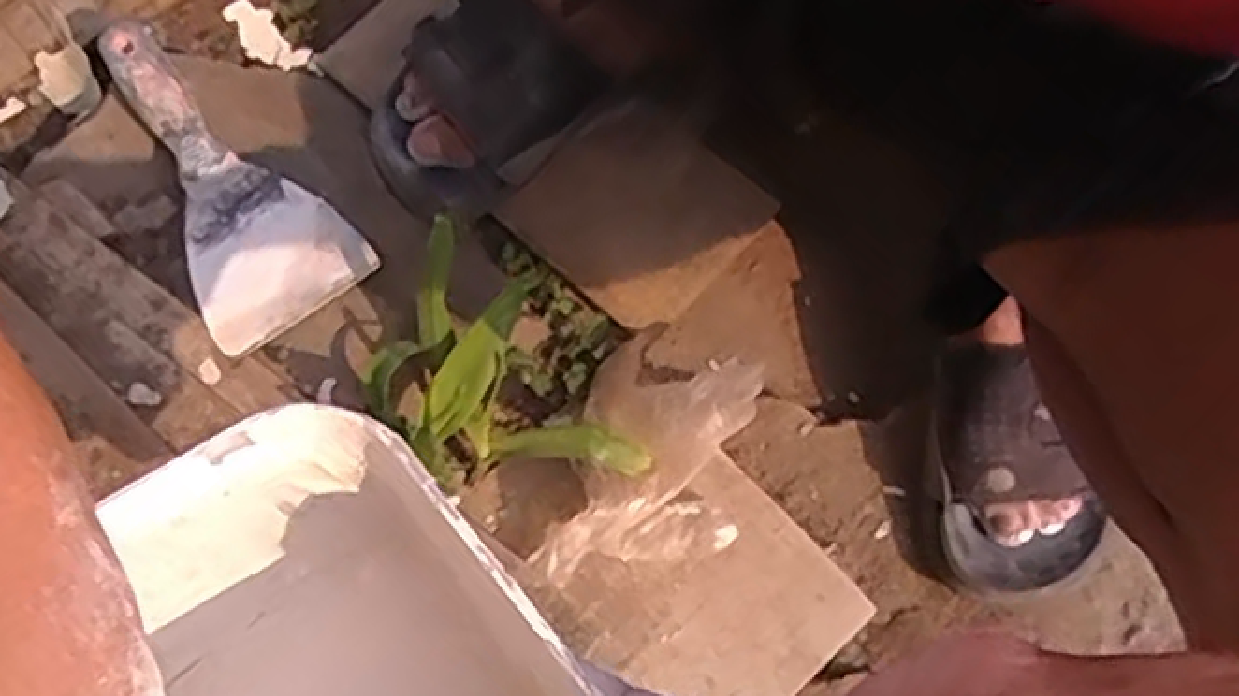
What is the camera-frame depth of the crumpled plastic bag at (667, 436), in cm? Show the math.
Opposite edges: (735, 359), (547, 581)
True size across the line of sight ≈ 16.7 cm
Size in the image = √((735 - 547)² + (581 - 359)²) = 291 px
Focal length ≈ 1080 px
Depth = focal length · true size / size in the image = 1080 · 16.7 / 291 = 62.0 cm
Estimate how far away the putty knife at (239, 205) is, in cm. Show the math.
Opposite edges: (113, 23), (308, 316)
True size across the line of sight ≈ 19.5 cm
Size in the image = √((308 - 113)² + (316 - 23)²) = 352 px
Depth = focal length · true size / size in the image = 1080 · 19.5 / 352 = 59.8 cm
